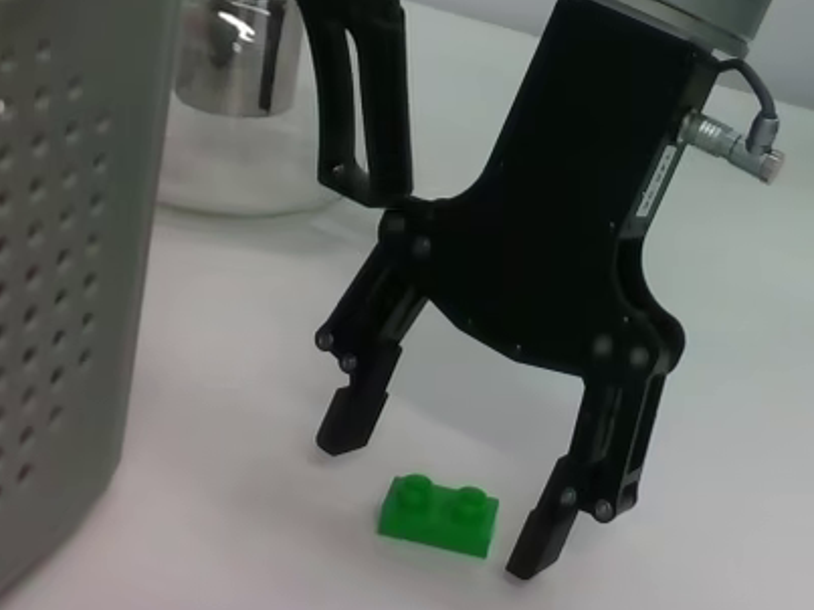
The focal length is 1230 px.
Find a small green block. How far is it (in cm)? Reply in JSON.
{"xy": [439, 512], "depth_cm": 34.5}
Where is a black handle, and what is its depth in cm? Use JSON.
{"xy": [384, 87], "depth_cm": 48.6}
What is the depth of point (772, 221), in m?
0.636
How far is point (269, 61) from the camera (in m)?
0.512
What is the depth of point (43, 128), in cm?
25.3
